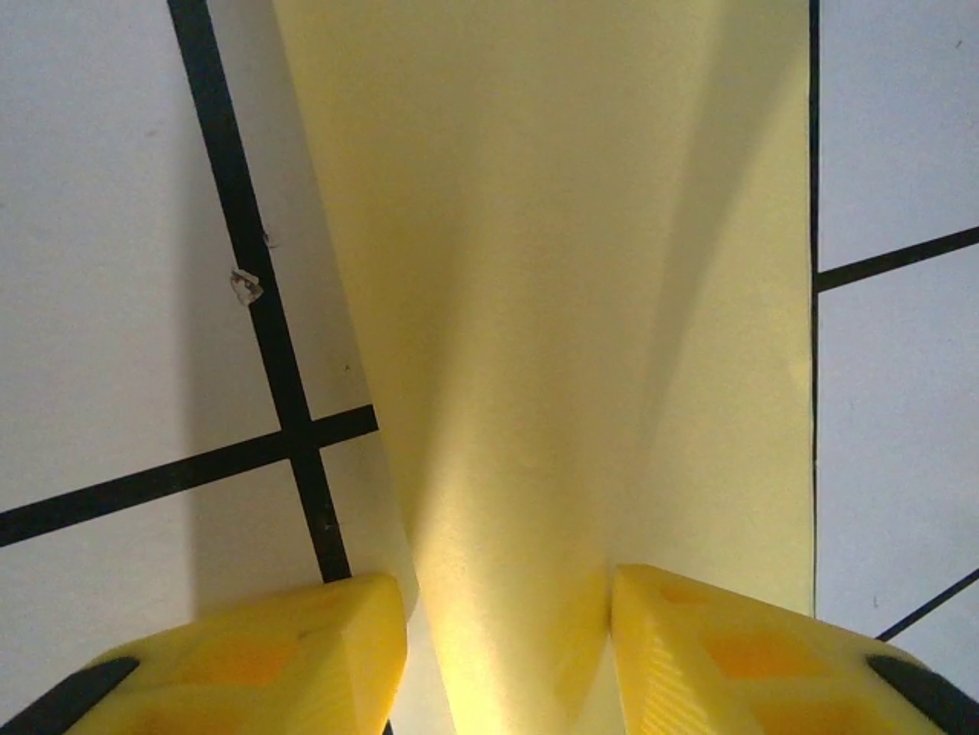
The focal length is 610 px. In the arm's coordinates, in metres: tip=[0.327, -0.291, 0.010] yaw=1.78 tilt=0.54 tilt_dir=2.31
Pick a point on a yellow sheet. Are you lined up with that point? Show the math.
Yellow sheet: pixel (566, 184)
Where the gripper would land: (491, 587)
Error right in the picture ≈ 0.011 m
Error up in the picture ≈ 0.061 m
Picture right, in the arm's axes = (cos(yaw), sin(yaw)) = (cos(1.78), sin(1.78)) = (-0.208, 0.978)
Picture up, in the arm's axes = (-sin(yaw), cos(yaw)) = (-0.978, -0.208)
Move = error right × picture right + error up × picture up = 0.011 × (-0.208, 0.978) + 0.061 × (-0.978, -0.208) = (-0.062, -0.002) m
New position = tip + move = (0.327, -0.291) + (-0.062, -0.002) = (0.265, -0.293) m
Length of the move = √((-0.062)² + (-0.002)²) = 0.062 m
Lined up (within 0.02 m)? 0.062 ≥ 0.02, so no
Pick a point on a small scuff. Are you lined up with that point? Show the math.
Small scuff: pixel (247, 287)
Where the gripper would land: (491, 587)
Error right in the picture ≈ -0.033 m
Error up in the picture ≈ 0.048 m
Picture right, in the arm's axes = (cos(yaw), sin(yaw)) = (cos(1.78), sin(1.78)) = (-0.208, 0.978)
Picture up, in the arm's axes = (-sin(yaw), cos(yaw)) = (-0.978, -0.208)
Move = error right × picture right + error up × picture up = -0.033 × (-0.208, 0.978) + 0.048 × (-0.978, -0.208) = (-0.040, -0.042) m
New position = tip + move = (0.327, -0.291) + (-0.040, -0.042) = (0.287, -0.333) m
Length of the move = √((-0.040)² + (-0.042)²) = 0.058 m
Lined up (within 0.02 m)? 0.058 ≥ 0.02, so no
